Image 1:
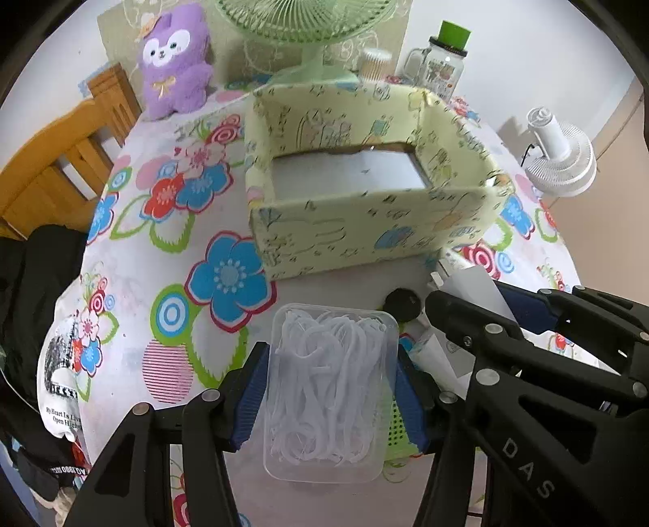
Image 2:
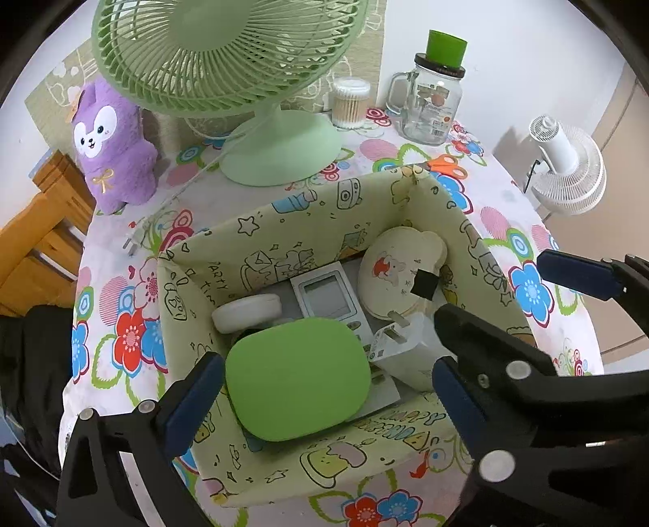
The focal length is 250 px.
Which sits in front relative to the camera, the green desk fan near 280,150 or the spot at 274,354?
The spot at 274,354.

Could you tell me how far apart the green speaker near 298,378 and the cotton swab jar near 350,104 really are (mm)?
Approx. 356 mm.

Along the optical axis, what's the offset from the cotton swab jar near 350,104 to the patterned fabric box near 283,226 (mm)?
Approx. -141 mm.

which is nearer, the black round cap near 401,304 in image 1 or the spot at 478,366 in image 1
The spot at 478,366 in image 1.

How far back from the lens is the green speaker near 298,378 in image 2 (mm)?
Approx. 146 mm.

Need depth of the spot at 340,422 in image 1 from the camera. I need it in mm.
Approx. 101 mm.

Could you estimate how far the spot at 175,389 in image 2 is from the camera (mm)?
Approx. 74 mm.

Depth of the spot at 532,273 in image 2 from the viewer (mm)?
Approx. 233 mm.

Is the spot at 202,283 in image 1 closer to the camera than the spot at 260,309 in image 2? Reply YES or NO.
NO.

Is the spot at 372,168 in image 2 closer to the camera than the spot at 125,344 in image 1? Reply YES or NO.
NO.

